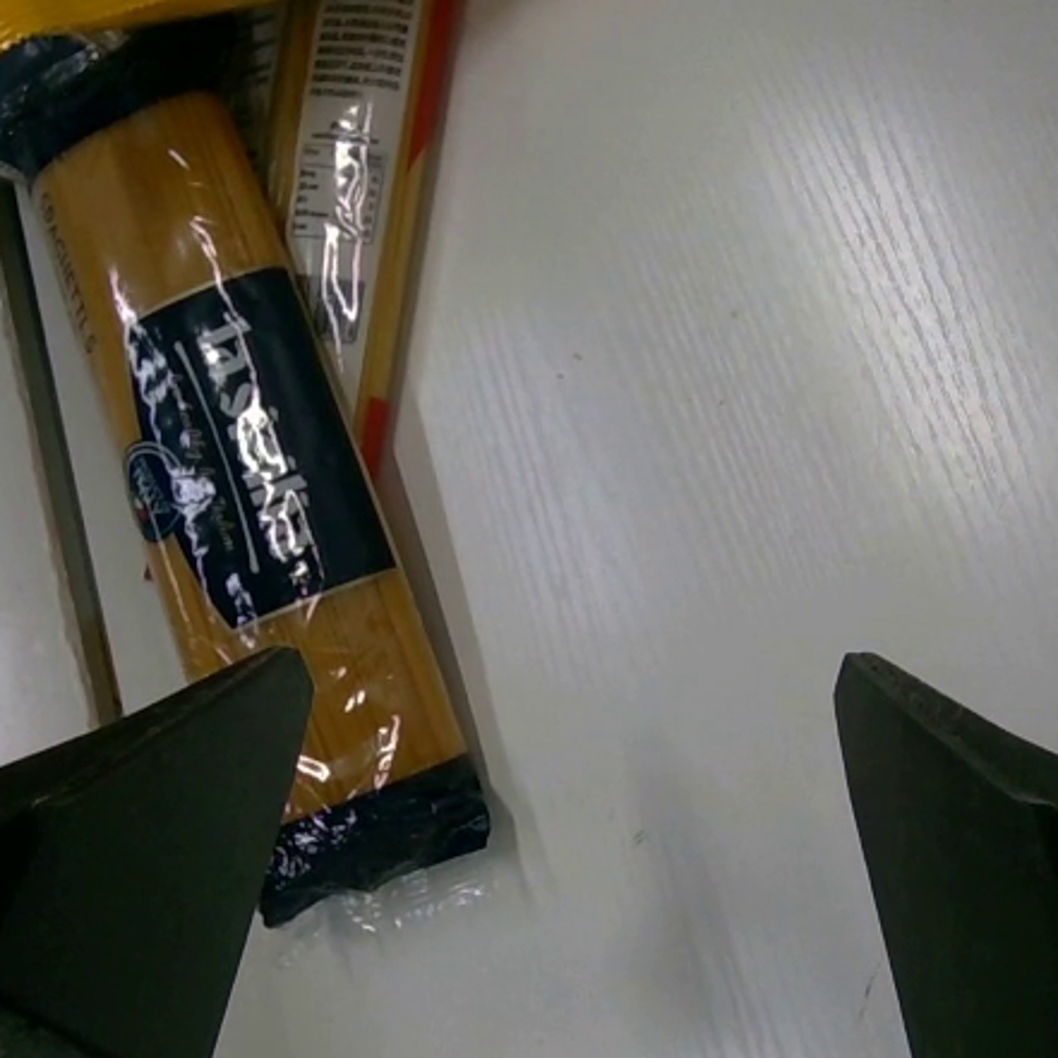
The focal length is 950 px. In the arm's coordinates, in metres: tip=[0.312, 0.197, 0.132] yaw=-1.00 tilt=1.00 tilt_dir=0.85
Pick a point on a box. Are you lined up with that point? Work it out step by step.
Box: at (243, 452)
Where the gripper would land, going straight down: (757, 651)
Error right in the picture ≈ -0.147 m
Error up in the picture ≈ 0.059 m
Picture right, in the arm's axes = (cos(yaw), sin(yaw)) = (cos(-1.00), sin(-1.00)) = (0.540, -0.841)
Picture up, in the arm's axes = (-sin(yaw), cos(yaw)) = (0.841, 0.540)
Move = error right × picture right + error up × picture up = -0.147 × (0.540, -0.841) + 0.059 × (0.841, 0.540) = (-0.030, 0.155) m
New position = tip + move = (0.312, 0.197) + (-0.030, 0.155) = (0.282, 0.352) m
Distance to move = √((-0.030)² + 0.155²) = 0.158 m
Lined up (within 0.02 m)? 0.158 ≥ 0.02, so no
